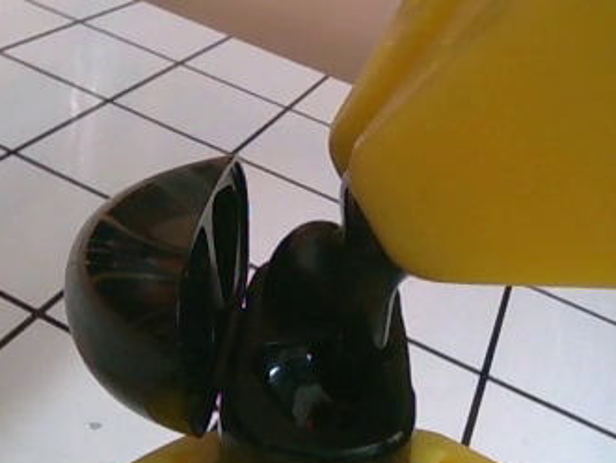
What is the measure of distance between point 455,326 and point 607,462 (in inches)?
3.99

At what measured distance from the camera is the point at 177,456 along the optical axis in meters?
0.081

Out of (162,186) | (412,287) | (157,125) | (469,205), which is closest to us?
(469,205)

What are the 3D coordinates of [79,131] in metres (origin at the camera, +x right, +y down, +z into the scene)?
(-0.150, -0.066, 0.475)

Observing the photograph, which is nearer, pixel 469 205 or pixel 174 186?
pixel 469 205

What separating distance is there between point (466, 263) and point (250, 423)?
0.025 meters

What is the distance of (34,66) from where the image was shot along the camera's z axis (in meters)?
0.534

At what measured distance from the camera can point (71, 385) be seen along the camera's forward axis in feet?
1.019

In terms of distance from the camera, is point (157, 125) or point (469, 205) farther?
point (157, 125)

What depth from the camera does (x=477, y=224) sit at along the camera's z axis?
65mm

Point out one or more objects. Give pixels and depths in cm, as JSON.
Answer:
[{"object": "case", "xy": [321, 385], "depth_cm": 7.3}, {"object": "lid", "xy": [153, 302], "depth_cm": 6.9}]

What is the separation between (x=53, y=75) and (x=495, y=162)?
0.520m

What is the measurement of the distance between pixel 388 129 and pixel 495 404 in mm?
329

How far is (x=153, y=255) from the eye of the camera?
0.073 m

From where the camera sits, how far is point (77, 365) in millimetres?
320

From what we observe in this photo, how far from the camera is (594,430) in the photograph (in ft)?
1.222

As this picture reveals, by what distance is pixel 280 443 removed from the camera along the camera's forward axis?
68 mm

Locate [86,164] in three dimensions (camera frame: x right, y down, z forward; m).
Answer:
(-0.136, -0.041, 0.448)
